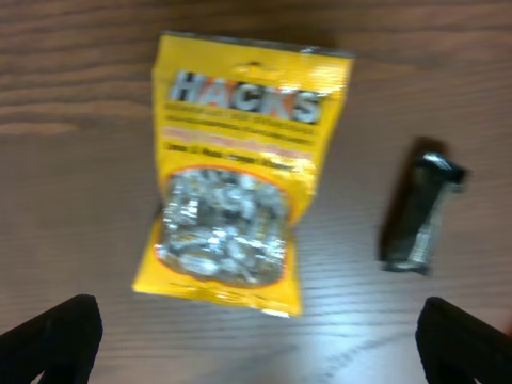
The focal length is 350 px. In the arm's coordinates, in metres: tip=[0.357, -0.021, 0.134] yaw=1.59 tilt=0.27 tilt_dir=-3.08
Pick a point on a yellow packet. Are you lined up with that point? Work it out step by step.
Yellow packet: pixel (250, 94)
Going straight down, the gripper lands at: (257, 213)
Offset right in the image: about -0.005 m
Offset up in the image: about 0.069 m
Image right, in the arm's axes = (cos(yaw), sin(yaw)) = (cos(1.59), sin(1.59)) = (-0.019, 1.000)
Image up, in the arm's axes = (-sin(yaw), cos(yaw)) = (-1.000, -0.019)
Move = offset right * image right + offset up * image up = -0.005 * (-0.019, 1.000) + 0.069 * (-1.000, -0.019) = (-0.069, -0.006) m
Goal = tip + move = (0.357, -0.021) + (-0.069, -0.006) = (0.288, -0.027) m
Distance to move = sqrt((-0.069)^2 + (-0.006)^2) = 0.069 m
Lined up (within 0.02 m)? 0.069 >= 0.02, so no
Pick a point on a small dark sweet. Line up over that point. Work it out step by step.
Small dark sweet: pixel (435, 180)
Going straight down, the gripper lands at: (257, 213)
Offset right in the image: about 0.107 m
Offset up in the image: about 0.021 m
Image right, in the arm's axes = (cos(yaw), sin(yaw)) = (cos(1.59), sin(1.59)) = (-0.019, 1.000)
Image up, in the arm's axes = (-sin(yaw), cos(yaw)) = (-1.000, -0.019)
Move = offset right * image right + offset up * image up = 0.107 * (-0.019, 1.000) + 0.021 * (-1.000, -0.019) = (-0.023, 0.107) m
Goal = tip + move = (0.357, -0.021) + (-0.023, 0.107) = (0.334, 0.086) m
Distance to move = sqrt((-0.023)^2 + 0.107^2) = 0.109 m
Already lined up (within 0.02 m)? 0.109 >= 0.02, so no
